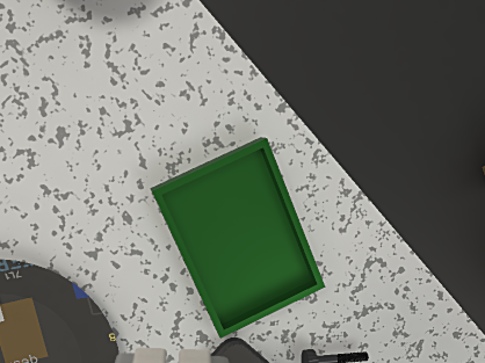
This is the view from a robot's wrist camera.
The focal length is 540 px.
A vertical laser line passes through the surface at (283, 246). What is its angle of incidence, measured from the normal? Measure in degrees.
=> 0 degrees
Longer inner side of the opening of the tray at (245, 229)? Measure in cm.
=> 9 centimeters
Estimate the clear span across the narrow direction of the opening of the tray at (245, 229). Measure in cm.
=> 6 centimeters
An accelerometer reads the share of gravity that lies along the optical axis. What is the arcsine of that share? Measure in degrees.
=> 74 degrees
